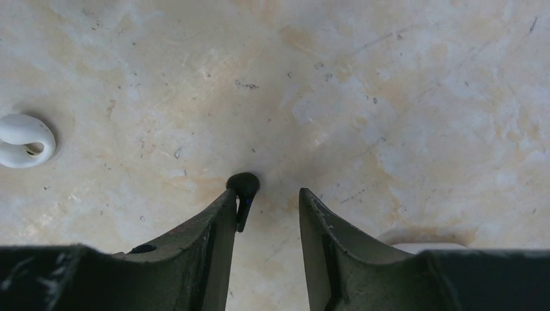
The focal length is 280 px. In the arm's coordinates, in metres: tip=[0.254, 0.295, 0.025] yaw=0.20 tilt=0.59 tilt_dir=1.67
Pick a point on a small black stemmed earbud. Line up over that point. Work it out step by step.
Small black stemmed earbud: pixel (244, 186)
Spot straight below the gripper: (266, 188)
Gap right in the picture ~ -0.013 m
Gap up in the picture ~ 0.003 m
Picture right, in the arm's axes = (cos(yaw), sin(yaw)) = (cos(0.20), sin(0.20)) = (0.980, 0.199)
Picture up, in the arm's axes = (-sin(yaw), cos(yaw)) = (-0.199, 0.980)
Move = gap right * picture right + gap up * picture up = -0.013 * (0.980, 0.199) + 0.003 * (-0.199, 0.980) = (-0.013, 0.000) m
Target = tip + move = (0.254, 0.295) + (-0.013, 0.000) = (0.241, 0.295) m
Length of the move = sqrt((-0.013)**2 + 0.000**2) = 0.013 m
Lined up already (within 0.02 m)? 0.013 < 0.02, so yes
